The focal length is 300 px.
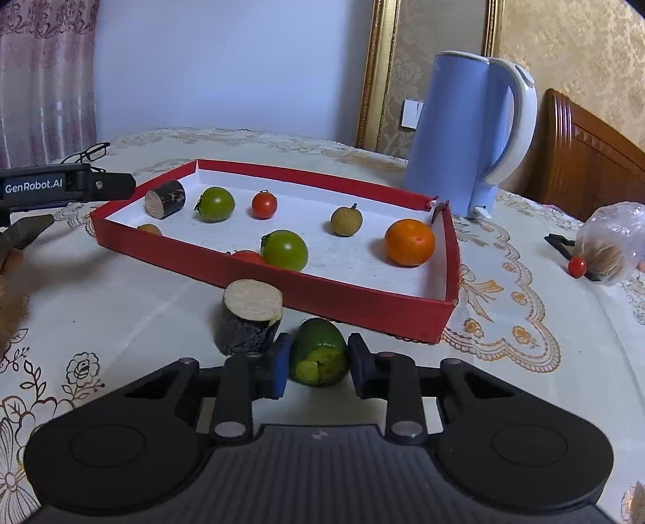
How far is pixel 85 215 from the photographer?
290 millimetres

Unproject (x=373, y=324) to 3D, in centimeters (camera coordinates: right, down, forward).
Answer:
(3.5, 3.5, 18.7)

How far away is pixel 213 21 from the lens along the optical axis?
77.9 cm

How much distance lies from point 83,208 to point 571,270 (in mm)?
641

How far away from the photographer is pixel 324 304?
0.19 metres

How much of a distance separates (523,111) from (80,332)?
468 mm

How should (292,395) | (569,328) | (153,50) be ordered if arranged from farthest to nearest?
(153,50)
(569,328)
(292,395)

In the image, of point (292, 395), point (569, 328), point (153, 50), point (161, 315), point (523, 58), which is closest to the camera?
point (292, 395)

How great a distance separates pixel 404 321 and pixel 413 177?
1.002 ft

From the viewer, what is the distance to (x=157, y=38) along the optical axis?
81.1cm

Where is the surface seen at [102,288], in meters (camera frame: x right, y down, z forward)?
(-0.170, 0.015, 0.193)

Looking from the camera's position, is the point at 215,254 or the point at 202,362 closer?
the point at 202,362

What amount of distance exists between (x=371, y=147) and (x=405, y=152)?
0.365 ft

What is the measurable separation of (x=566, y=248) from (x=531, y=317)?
0.25 metres

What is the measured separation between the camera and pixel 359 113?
85.3 cm

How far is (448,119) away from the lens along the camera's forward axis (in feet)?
1.11

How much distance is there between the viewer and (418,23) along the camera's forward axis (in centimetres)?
65.4

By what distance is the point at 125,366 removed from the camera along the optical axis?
0.469 feet

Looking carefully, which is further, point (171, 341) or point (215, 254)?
point (215, 254)

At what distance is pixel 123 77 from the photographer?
0.91 metres

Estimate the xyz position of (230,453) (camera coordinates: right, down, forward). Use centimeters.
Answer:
(-1.7, 3.5, 4.8)

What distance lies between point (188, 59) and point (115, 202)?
3.284 feet

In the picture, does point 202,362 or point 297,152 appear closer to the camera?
point 202,362
